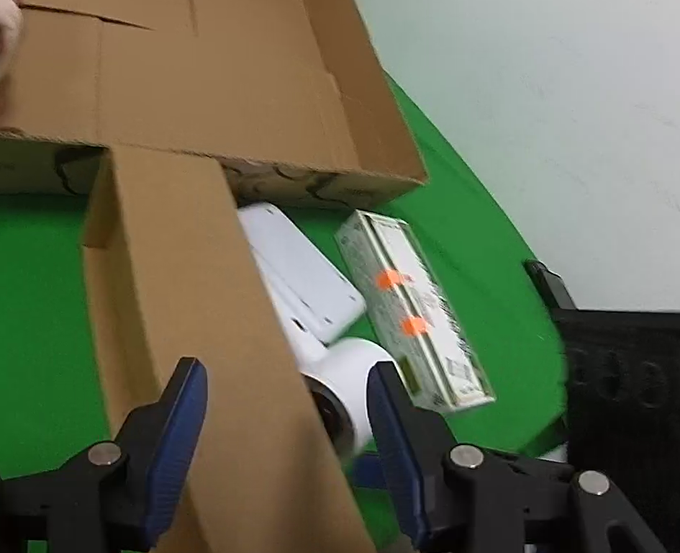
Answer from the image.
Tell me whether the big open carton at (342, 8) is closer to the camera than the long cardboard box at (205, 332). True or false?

false

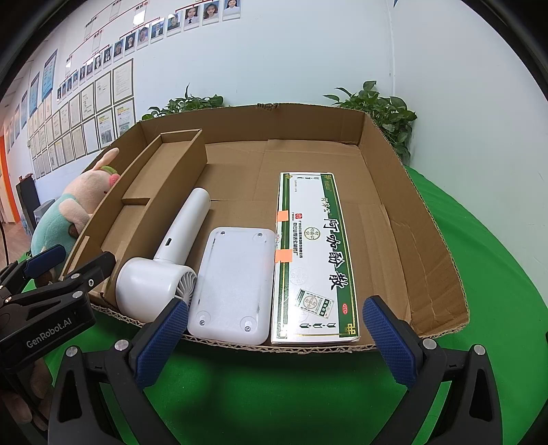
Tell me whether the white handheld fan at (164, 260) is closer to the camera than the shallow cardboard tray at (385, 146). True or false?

true

